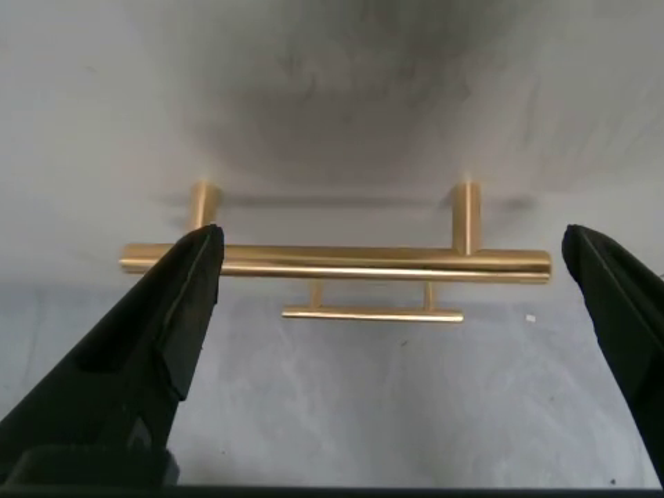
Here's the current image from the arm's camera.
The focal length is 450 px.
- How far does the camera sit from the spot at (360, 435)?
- ~53.1 cm
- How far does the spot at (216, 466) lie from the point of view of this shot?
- ~54.6 cm
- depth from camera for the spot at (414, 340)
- ~55.2 cm
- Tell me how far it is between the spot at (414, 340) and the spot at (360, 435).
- ~12.7 cm
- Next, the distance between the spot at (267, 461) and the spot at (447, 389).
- ~22.8 cm
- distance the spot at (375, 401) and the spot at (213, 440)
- ~19.8 cm
